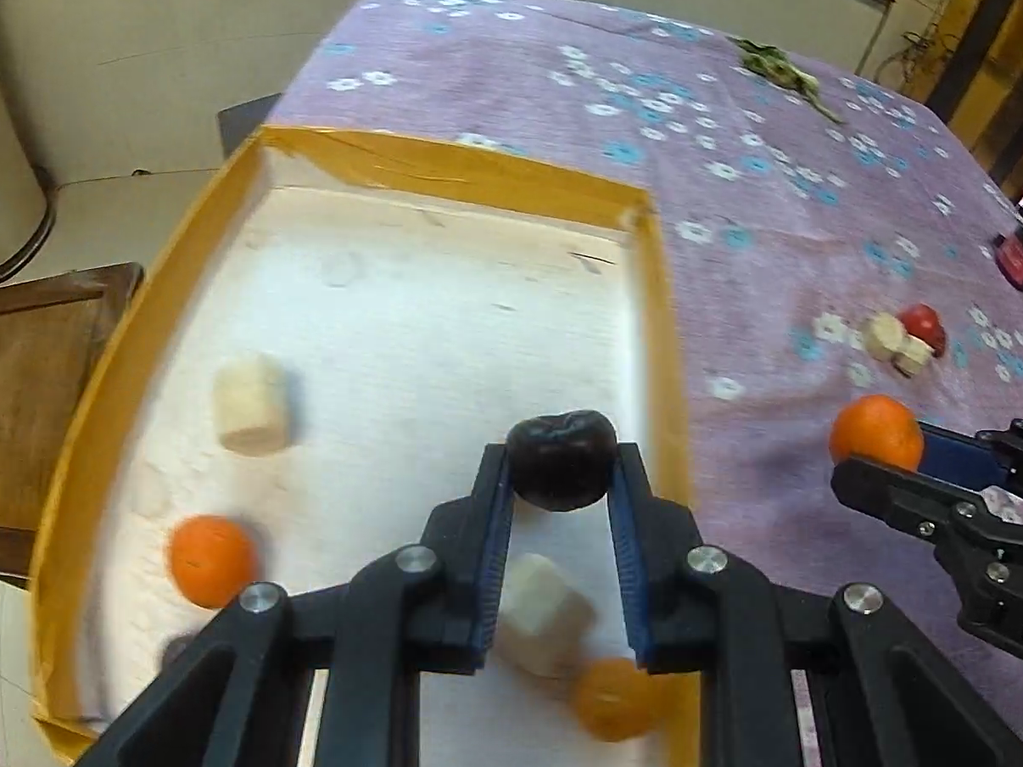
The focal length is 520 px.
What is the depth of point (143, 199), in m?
1.228
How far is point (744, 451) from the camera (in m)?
0.238
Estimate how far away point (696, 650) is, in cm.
6.6
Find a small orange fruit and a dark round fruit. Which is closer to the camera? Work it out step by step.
Small orange fruit: pixel (209, 553), depth ≈ 13.3 cm
Dark round fruit: pixel (563, 457), depth ≈ 11.3 cm
Comparison: 11.3 < 13.3
Closer to the camera: dark round fruit
